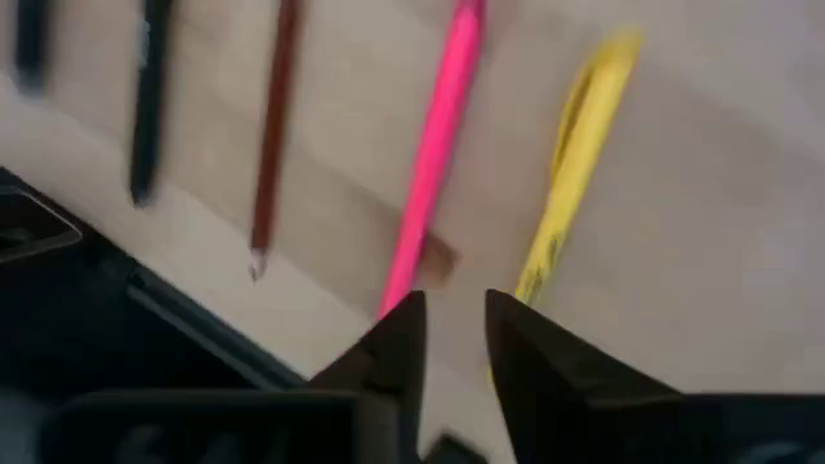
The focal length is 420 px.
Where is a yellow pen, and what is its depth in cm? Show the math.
Position in the image: (594, 98)
Edge pixels: (553, 158), (590, 172)
Size in the image = sqrt((590 - 553)**2 + (172 - 158)**2) = 40 px
Actual size ~ 1.3 cm
Distance = focal length * actual size / size in the image = 420 * 1.3 / 40 = 13.7 cm
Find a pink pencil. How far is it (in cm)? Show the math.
Position in the image: (462, 47)
Edge pixels: (417, 155), (447, 163)
Size in the image = sqrt((447 - 417)**2 + (163 - 155)**2) = 31 px
Actual size ~ 1.1 cm
Distance = focal length * actual size / size in the image = 420 * 1.1 / 31 = 14.9 cm
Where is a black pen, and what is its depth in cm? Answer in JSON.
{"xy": [152, 65], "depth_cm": 15.9}
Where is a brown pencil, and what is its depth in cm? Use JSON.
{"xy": [279, 77], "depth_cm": 15.4}
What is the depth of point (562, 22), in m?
0.137
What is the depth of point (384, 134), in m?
0.153
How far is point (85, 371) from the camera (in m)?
0.188
